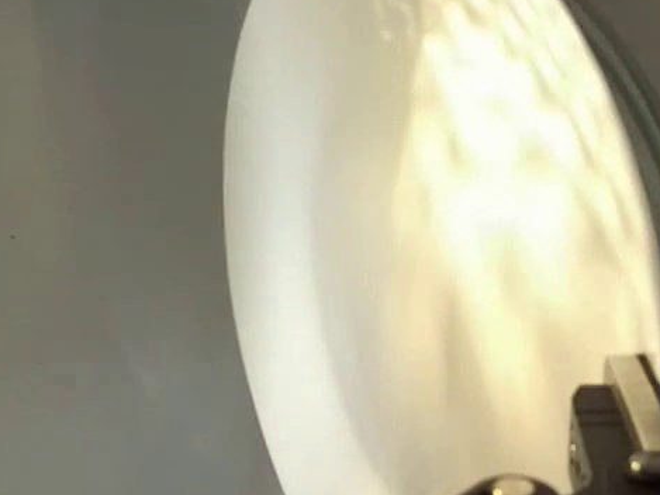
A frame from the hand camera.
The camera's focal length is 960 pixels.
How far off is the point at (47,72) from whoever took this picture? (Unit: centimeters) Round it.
39 cm
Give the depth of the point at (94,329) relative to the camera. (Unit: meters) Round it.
0.42 m
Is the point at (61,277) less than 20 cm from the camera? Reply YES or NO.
NO
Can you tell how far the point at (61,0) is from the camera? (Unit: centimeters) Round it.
39 cm
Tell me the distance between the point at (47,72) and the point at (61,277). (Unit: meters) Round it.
0.08 m
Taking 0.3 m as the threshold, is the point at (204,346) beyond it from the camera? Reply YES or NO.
YES
